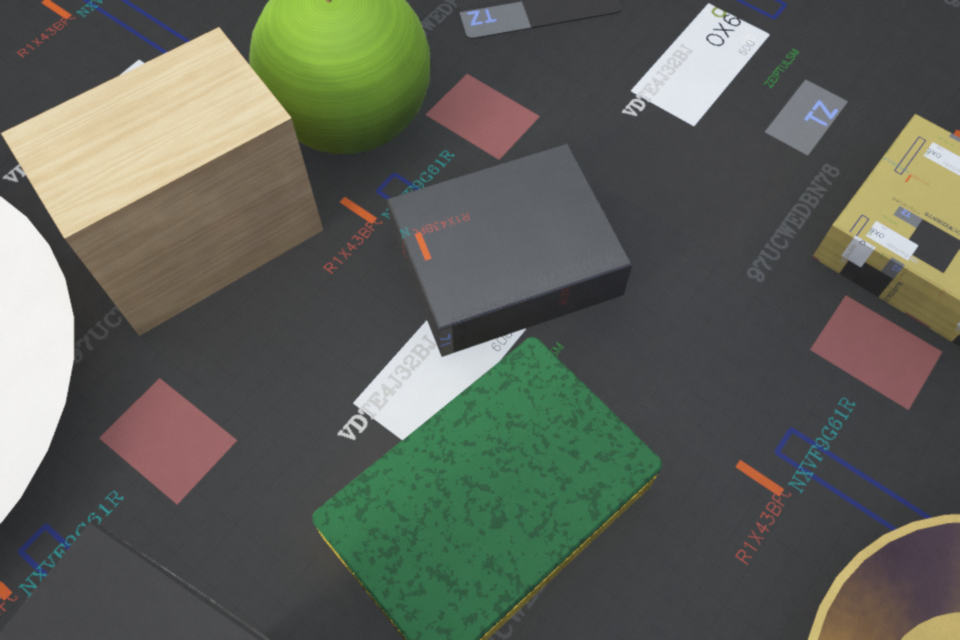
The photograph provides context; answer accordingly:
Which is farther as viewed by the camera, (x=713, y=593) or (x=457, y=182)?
(x=457, y=182)

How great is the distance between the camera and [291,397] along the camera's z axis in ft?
1.239

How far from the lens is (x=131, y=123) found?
0.344 m

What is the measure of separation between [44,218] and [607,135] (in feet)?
0.893

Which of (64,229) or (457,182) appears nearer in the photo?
(64,229)

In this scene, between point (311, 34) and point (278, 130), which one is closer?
point (278, 130)

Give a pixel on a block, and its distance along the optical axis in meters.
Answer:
[171,178], 0.332 meters

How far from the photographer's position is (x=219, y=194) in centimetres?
35.3

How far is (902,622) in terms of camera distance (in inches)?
12.99

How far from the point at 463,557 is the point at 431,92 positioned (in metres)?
0.242

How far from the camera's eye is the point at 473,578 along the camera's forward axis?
0.318 meters

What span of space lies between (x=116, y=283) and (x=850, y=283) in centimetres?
31.6

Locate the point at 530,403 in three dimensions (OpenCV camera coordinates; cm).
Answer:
(2.0, 3.3, 34.9)

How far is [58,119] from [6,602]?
186 mm

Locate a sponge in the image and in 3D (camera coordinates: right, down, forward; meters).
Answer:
[487,499], at (0.003, 0.067, 0.331)

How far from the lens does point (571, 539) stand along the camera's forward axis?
324mm

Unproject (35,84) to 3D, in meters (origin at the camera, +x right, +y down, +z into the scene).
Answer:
(-0.227, -0.121, 0.457)

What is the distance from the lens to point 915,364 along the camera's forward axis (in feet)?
1.262

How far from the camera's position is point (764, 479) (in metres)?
0.361
